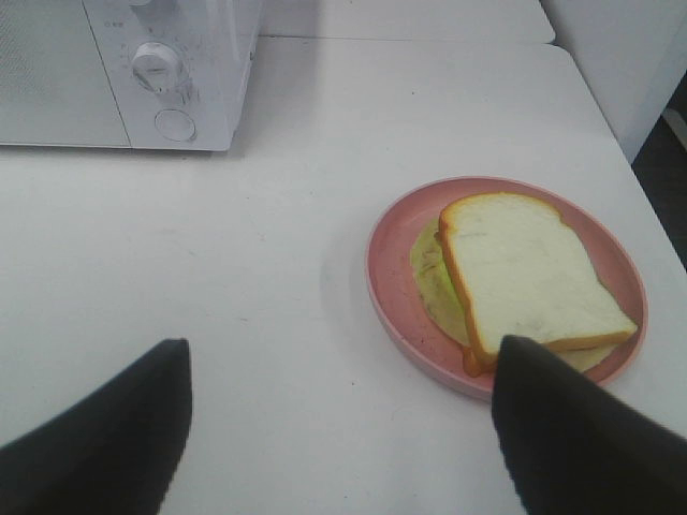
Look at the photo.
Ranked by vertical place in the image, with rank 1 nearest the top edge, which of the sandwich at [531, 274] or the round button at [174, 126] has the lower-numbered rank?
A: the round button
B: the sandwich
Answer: A: the round button
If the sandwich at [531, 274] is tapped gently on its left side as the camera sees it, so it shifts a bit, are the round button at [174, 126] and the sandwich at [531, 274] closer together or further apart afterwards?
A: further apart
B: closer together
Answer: A: further apart
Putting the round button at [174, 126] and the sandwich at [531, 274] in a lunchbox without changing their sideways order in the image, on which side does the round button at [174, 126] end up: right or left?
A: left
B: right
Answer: A: left
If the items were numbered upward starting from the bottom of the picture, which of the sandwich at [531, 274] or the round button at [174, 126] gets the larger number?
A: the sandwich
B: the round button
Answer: B: the round button
